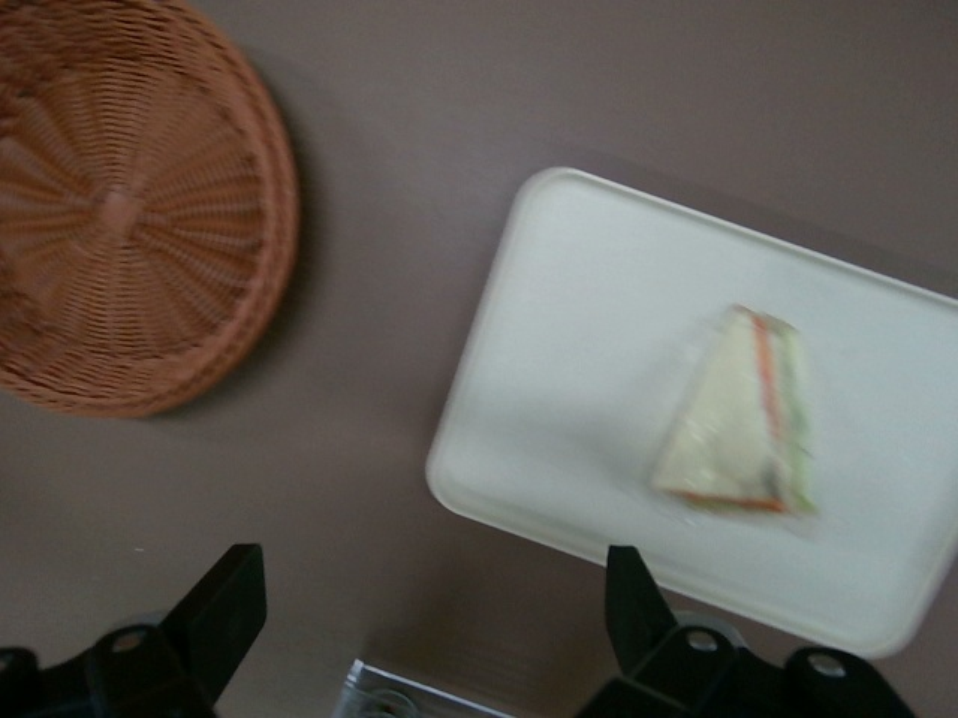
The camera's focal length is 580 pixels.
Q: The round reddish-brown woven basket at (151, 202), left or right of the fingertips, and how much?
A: Left by 9.0 inches.
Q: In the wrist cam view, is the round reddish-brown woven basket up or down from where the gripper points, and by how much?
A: Up by 5.0 inches.
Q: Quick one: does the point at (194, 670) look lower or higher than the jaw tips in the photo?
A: Lower.
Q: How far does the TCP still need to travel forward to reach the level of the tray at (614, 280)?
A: 10.4 inches.
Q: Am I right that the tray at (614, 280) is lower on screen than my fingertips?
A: No.
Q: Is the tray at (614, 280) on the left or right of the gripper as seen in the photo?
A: Right.
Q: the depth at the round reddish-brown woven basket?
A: 16.7 inches.
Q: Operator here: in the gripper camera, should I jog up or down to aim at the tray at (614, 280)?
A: Up.
